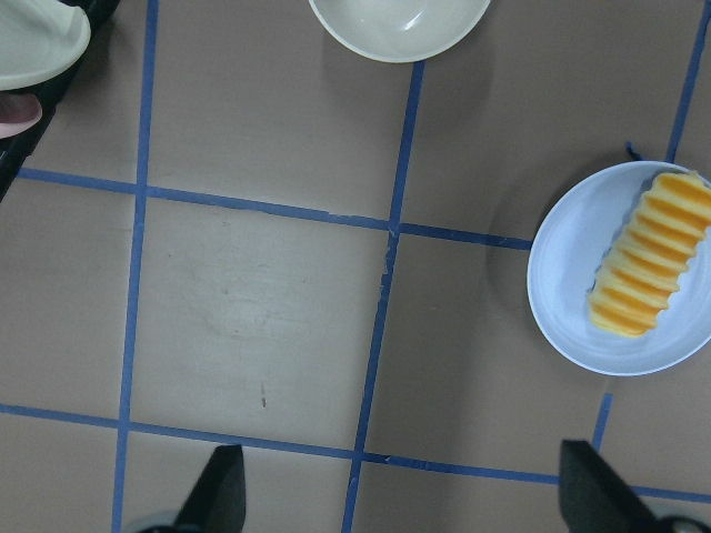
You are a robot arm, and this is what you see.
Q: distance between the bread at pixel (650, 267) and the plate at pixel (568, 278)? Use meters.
0.071
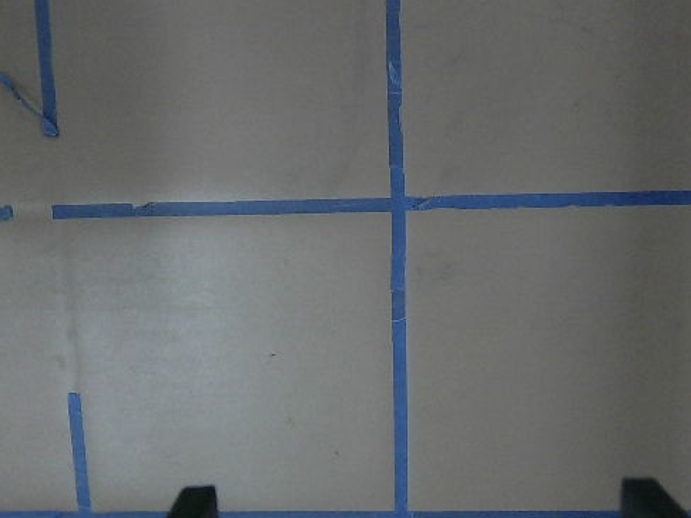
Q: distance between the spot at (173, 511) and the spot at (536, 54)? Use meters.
0.398
